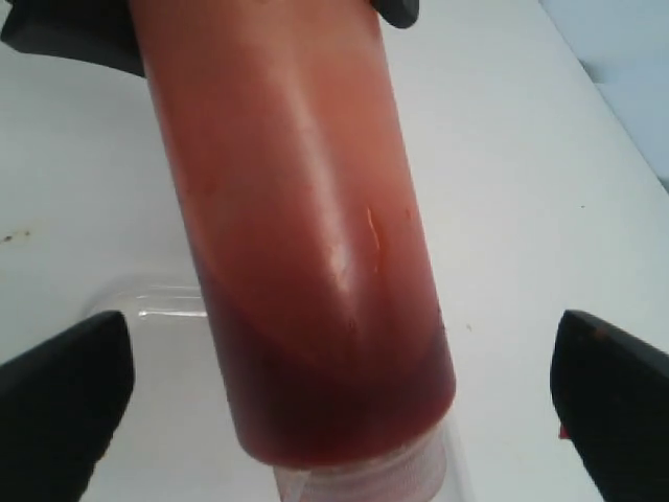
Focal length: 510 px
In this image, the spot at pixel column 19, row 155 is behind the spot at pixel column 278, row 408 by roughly 194 millimeters.
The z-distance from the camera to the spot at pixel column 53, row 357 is 93 millimeters.
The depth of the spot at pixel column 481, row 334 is 353 millimeters.
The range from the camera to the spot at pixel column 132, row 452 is 246 millimeters.
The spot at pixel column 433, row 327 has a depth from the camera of 145 millimeters.
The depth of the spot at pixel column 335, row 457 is 132 millimeters.
